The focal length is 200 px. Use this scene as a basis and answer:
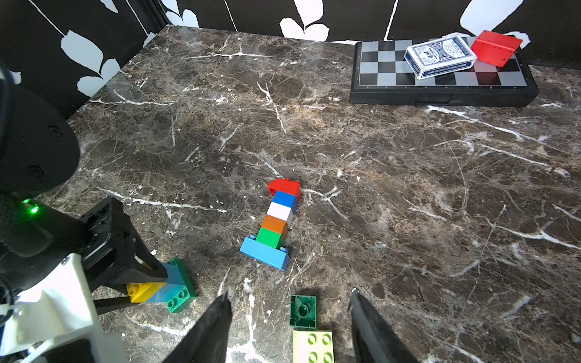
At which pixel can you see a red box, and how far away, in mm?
(495, 46), 337 mm

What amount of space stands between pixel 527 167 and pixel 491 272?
6.62 inches

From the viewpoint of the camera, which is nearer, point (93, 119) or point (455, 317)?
point (455, 317)

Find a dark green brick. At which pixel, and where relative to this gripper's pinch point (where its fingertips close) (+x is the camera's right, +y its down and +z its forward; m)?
(303, 310), offset (0.018, 0.093, 0.156)

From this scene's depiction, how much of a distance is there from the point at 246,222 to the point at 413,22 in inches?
20.60

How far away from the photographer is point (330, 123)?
39.5 centimetres

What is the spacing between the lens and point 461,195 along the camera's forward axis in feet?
0.97

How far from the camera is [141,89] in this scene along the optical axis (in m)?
0.55

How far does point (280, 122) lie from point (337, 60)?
0.688ft

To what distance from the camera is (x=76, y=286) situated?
0.490ft

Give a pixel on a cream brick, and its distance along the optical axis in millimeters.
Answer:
(313, 346), 233 millimeters

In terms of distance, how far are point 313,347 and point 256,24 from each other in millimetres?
717

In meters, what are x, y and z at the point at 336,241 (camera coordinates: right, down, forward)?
(0.071, 0.075, 0.297)

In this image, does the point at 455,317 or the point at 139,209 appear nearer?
the point at 455,317

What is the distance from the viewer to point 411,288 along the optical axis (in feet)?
0.84

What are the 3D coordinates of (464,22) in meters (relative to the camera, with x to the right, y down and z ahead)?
(0.350, -0.303, 0.402)

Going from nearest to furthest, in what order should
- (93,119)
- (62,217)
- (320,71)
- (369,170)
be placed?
1. (62,217)
2. (369,170)
3. (320,71)
4. (93,119)

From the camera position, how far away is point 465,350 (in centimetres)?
22.4

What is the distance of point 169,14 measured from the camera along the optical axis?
684 mm

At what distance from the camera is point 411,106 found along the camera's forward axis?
382 millimetres

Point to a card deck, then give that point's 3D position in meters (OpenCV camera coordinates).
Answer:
[440,56], at (0.268, -0.214, 0.357)

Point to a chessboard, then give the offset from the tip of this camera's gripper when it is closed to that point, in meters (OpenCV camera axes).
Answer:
(376, 62), offset (0.177, -0.280, 0.309)
